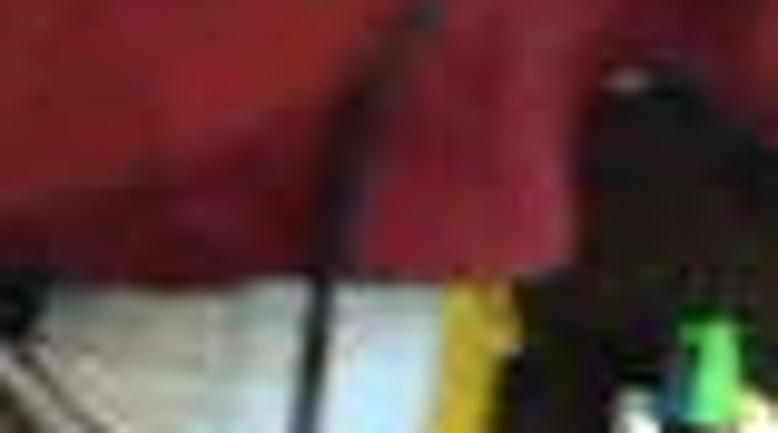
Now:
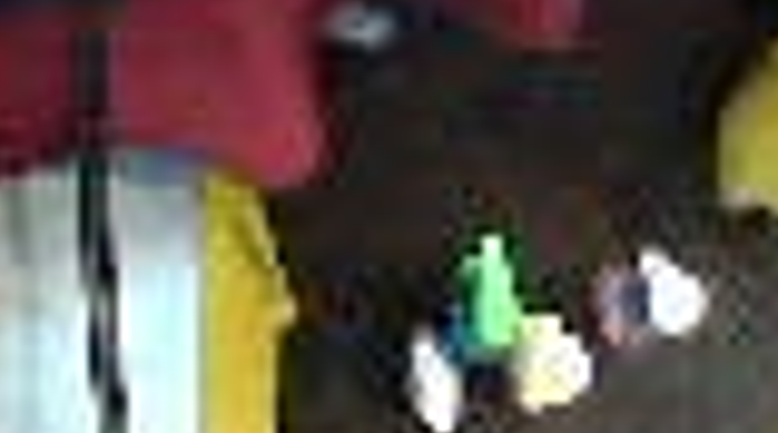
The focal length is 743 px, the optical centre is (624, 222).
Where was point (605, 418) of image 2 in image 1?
out of view
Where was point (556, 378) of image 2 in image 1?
out of view
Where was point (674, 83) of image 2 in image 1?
out of view
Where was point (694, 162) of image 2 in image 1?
out of view
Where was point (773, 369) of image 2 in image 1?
out of view
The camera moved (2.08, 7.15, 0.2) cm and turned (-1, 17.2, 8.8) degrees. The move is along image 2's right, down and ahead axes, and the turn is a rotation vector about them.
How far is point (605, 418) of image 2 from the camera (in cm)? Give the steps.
Same point in image 1: out of view, so can't triangulate
Estimated depth ≈ 97.5 cm
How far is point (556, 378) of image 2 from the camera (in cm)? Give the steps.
Same point in image 1: out of view, so can't triangulate
Estimated depth ≈ 71.7 cm
